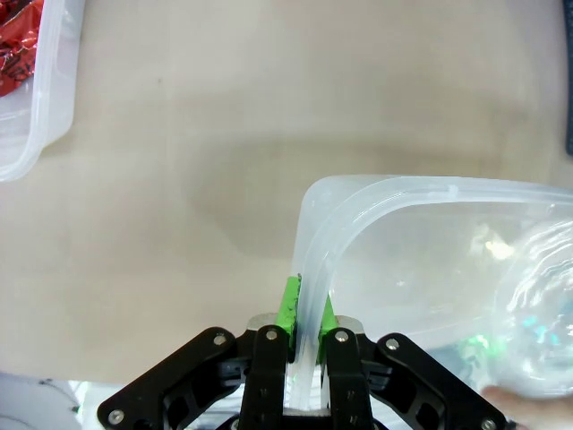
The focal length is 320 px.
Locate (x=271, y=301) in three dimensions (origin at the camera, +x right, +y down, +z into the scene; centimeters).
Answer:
(-1.5, 8.6, 33.5)

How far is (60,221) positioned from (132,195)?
0.278 feet

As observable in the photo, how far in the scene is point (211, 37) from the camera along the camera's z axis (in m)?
0.243

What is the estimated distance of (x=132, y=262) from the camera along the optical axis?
29.1 cm

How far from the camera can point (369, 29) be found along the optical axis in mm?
264

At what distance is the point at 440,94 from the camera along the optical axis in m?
0.299

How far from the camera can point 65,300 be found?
28.8cm

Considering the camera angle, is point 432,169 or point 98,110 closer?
point 98,110

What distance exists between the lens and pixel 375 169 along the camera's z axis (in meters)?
0.311

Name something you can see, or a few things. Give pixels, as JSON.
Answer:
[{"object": "bottle", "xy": [537, 287]}]

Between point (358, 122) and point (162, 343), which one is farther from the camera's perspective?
point (162, 343)

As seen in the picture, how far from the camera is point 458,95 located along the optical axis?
30.3cm

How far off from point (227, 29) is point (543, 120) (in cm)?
42.2

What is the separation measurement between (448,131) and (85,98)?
14.26 inches

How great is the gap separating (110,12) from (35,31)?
7.2 centimetres

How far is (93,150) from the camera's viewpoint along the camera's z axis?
25.2 centimetres

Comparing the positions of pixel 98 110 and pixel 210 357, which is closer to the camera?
pixel 210 357

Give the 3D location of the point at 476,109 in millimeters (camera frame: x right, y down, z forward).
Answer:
(218, -126, 312)
